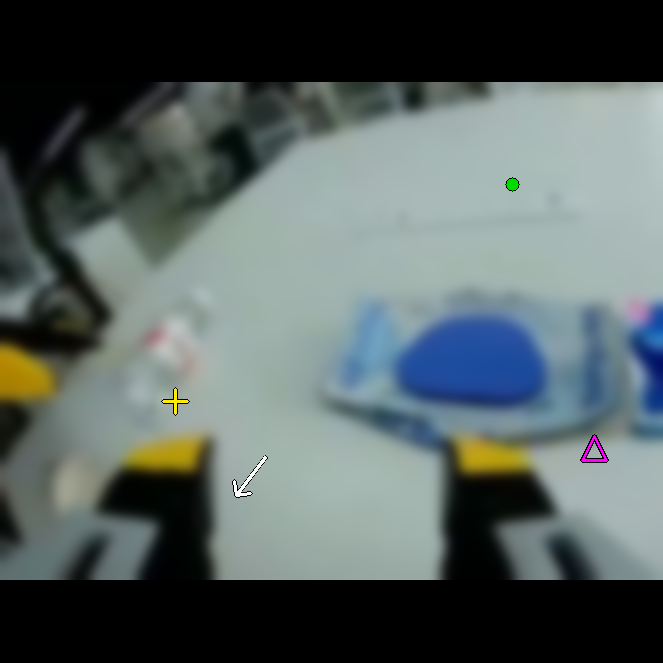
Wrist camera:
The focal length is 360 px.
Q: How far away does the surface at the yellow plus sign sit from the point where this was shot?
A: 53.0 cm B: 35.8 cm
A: B
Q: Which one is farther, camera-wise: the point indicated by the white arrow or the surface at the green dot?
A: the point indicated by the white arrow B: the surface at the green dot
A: B
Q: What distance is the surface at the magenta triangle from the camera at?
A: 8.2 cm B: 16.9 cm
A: B
